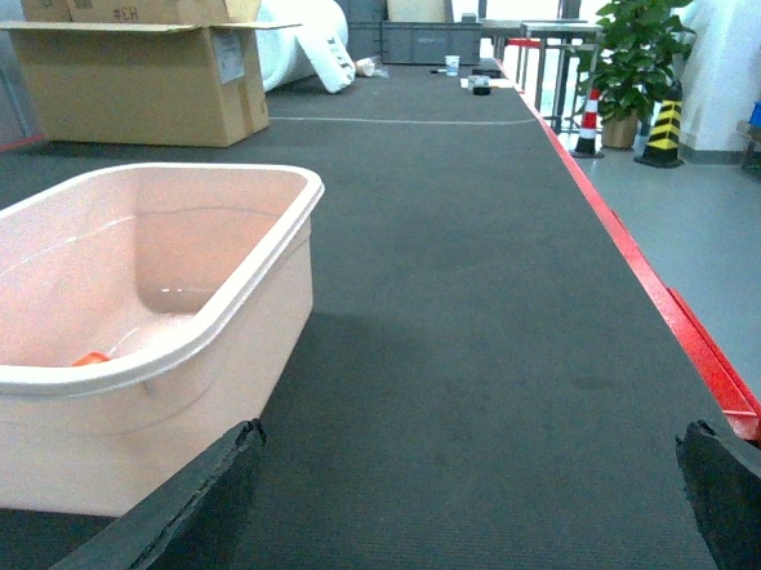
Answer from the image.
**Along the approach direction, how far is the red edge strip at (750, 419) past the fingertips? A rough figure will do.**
0.26 metres.

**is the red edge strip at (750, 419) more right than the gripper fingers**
Yes.

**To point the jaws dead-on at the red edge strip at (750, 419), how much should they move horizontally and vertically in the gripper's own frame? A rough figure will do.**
Right: 0.26 metres; down: 0.22 metres.

